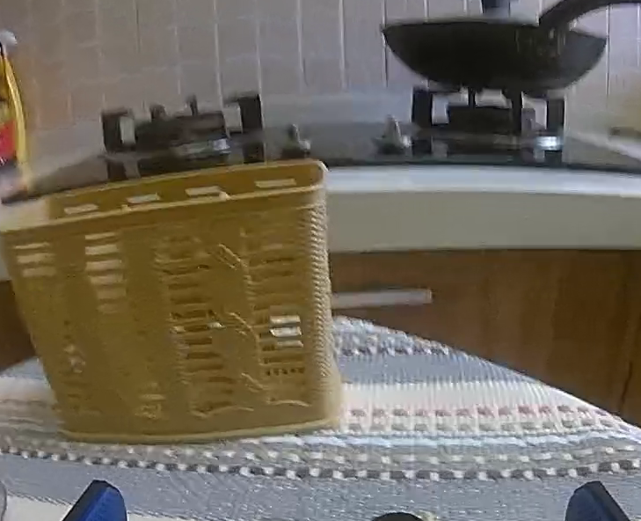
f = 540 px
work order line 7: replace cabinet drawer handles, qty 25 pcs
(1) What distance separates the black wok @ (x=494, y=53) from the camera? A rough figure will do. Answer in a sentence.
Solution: It's about 59 centimeters away.
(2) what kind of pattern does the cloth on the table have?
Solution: It has woven stripes in grey and cream, with rows of small dark and reddish dashes.
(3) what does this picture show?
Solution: It shows a yellowish plastic basket on a striped woven cloth in a kitchen, with a gas stove behind it.
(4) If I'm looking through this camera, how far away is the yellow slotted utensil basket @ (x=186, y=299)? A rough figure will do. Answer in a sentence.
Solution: I'd estimate 28 centimeters.
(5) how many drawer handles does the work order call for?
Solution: The work order calls for 25 pcs.
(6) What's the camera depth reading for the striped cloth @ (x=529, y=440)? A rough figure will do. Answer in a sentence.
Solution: That's 29 centimeters.
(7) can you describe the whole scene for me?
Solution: A yellowish-tan slotted basket stands on a striped cloth in the foreground. Behind it is a light counter with a black gas cooktop, a dark pan on the right burner and a tiled wall. Wooden cabinet fronts sit below the counter, and blue-tipped gripper parts poke in at the bottom edge.
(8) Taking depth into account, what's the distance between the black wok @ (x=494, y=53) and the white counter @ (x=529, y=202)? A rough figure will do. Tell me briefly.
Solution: 27 centimeters
